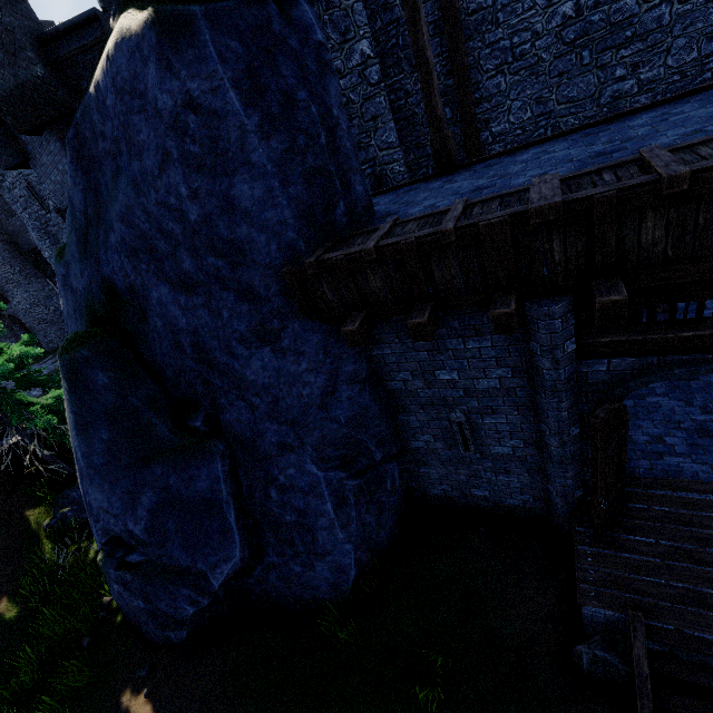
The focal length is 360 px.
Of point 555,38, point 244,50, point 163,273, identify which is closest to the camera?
point 244,50

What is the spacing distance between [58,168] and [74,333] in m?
5.10

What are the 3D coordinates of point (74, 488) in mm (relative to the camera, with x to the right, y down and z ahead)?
(-9382, 4386, 11844)

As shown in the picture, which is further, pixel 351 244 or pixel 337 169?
pixel 337 169

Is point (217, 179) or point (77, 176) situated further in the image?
point (77, 176)

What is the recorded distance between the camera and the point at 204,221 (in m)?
5.55

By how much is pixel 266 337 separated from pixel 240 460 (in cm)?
244

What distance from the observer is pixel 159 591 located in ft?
22.5

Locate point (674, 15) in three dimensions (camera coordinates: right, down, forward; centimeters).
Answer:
(620, -666, 695)

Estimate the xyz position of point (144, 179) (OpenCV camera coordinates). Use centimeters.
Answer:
(-350, -291, 587)

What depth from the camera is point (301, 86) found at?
536cm

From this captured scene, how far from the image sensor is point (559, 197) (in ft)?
11.6

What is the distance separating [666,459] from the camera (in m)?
6.10

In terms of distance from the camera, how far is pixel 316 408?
19.8ft

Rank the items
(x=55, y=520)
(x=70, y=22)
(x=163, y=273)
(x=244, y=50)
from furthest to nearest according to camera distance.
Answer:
(x=55, y=520), (x=70, y=22), (x=163, y=273), (x=244, y=50)

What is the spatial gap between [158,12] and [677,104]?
750cm

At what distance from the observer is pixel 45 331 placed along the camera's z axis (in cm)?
3428

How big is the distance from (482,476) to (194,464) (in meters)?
5.31

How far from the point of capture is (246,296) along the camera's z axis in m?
5.75

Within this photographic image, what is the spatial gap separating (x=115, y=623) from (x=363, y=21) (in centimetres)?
1487

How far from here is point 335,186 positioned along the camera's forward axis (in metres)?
5.57

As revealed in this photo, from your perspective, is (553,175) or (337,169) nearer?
(553,175)

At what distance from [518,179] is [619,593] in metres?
5.83
